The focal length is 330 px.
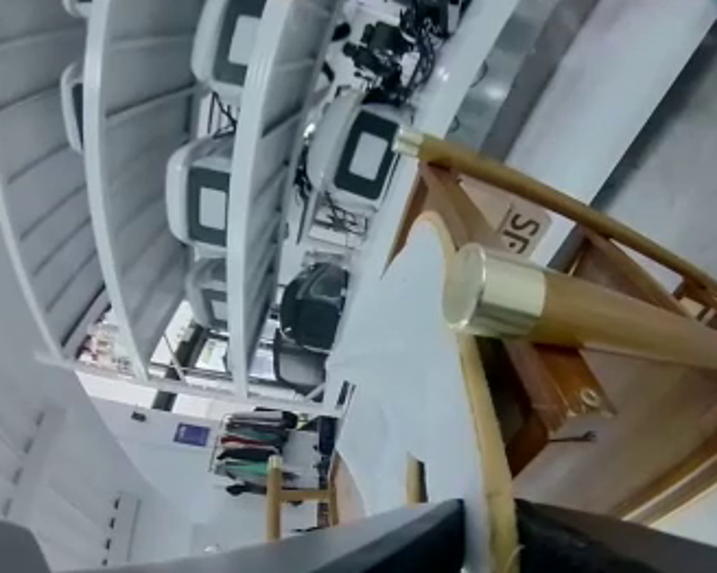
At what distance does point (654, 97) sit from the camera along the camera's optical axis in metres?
0.57

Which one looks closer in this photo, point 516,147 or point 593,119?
point 593,119

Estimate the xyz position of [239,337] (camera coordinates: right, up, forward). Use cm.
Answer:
(-40.2, -16.1, 115.3)

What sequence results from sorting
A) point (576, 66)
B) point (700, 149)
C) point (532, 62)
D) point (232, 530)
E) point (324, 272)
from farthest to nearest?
point (232, 530) → point (324, 272) → point (532, 62) → point (576, 66) → point (700, 149)

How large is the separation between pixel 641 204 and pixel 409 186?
64.3 cm

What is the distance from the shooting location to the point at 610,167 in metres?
0.69

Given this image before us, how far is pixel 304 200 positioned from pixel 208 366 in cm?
389.2

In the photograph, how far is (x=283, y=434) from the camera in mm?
4168

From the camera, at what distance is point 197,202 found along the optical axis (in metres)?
0.98

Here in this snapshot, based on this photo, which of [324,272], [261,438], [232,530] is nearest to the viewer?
[324,272]

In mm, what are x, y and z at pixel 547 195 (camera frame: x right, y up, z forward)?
(169, 92, 275)

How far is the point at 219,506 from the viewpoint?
3.51 metres

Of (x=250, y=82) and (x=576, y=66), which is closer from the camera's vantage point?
(x=250, y=82)

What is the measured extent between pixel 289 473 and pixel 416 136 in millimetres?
4416

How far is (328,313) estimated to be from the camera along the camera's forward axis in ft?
4.70

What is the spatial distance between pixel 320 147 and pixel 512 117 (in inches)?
30.22

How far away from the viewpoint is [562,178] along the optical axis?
0.87m

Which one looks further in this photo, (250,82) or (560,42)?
(560,42)

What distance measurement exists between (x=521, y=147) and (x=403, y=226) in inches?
43.27

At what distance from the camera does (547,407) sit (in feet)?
0.25

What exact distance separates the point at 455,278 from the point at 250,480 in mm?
4417

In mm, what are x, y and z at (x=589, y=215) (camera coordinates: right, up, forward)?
(229, 84, 288)

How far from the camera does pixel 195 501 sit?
353.4 cm
